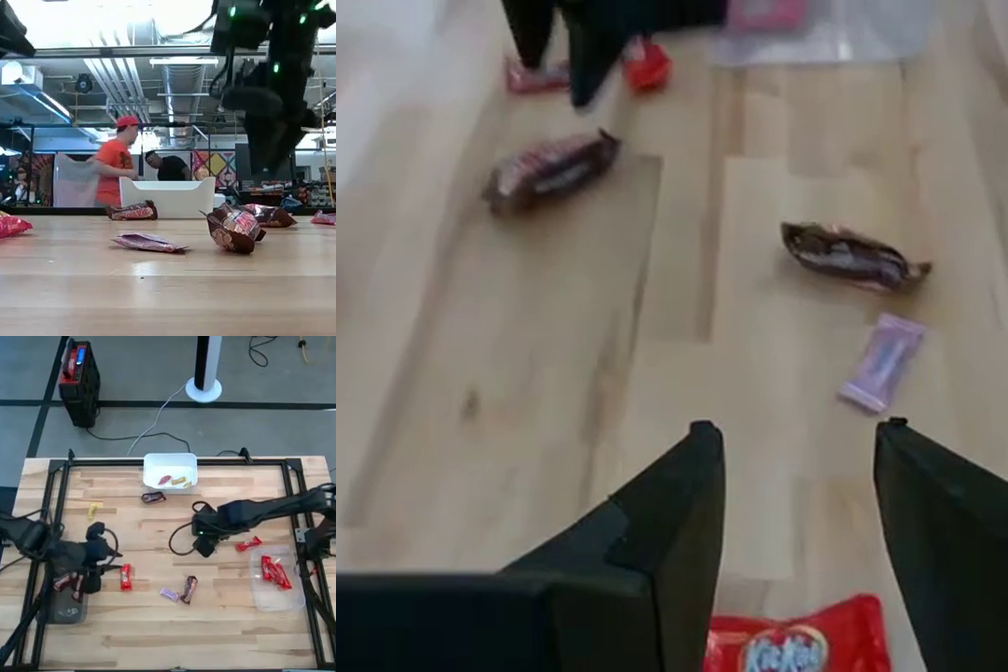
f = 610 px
Question: Estimate how far from the lens the surface at (792, 151) is.
[1] 19.4 centimetres
[2] 91.2 centimetres
[3] 197.8 centimetres
[4] 42.1 centimetres
Answer: 4

Question: Please tell me the depth of the surface at (529, 83) as seen from the camera.
[1] 48.8 centimetres
[2] 92.7 centimetres
Answer: 1

Question: Is the surface at (744, 445) in excess of 20 centimetres from the lens?
[1] Yes
[2] No
Answer: 1

